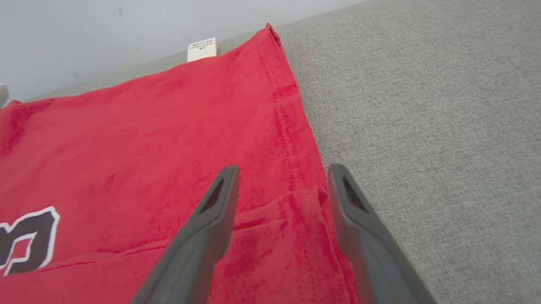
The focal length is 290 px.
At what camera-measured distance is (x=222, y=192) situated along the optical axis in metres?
0.10

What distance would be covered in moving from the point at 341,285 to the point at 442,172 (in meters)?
0.07

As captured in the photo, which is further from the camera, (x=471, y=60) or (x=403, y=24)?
(x=403, y=24)

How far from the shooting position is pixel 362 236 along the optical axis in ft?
0.25

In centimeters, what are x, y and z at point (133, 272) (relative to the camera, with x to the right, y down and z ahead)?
(-6.4, 5.6, 13.5)

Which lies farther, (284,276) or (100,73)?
(100,73)

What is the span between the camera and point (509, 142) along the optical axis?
0.14m

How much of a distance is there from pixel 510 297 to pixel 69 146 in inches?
10.14

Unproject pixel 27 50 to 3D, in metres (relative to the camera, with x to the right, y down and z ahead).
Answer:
(-0.330, -0.138, 0.410)

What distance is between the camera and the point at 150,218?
5.90 inches

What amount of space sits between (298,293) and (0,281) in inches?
6.09

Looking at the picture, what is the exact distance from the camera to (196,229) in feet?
0.27

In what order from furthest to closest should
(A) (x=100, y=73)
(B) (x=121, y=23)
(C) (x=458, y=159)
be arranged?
1. (A) (x=100, y=73)
2. (B) (x=121, y=23)
3. (C) (x=458, y=159)

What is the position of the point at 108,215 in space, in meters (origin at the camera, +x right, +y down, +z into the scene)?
(-0.086, 0.034, 0.157)

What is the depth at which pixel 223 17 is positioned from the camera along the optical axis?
402 millimetres

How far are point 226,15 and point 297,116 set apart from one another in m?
0.29

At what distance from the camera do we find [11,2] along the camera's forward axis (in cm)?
36.4

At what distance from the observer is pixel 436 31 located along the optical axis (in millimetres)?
207

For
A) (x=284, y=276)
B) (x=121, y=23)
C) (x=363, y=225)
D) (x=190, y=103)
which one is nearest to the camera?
(x=363, y=225)

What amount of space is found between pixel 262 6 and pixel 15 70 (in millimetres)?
365

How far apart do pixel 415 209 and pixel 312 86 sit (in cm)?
10.6

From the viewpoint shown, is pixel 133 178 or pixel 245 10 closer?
pixel 133 178

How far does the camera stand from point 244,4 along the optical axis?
1.283ft
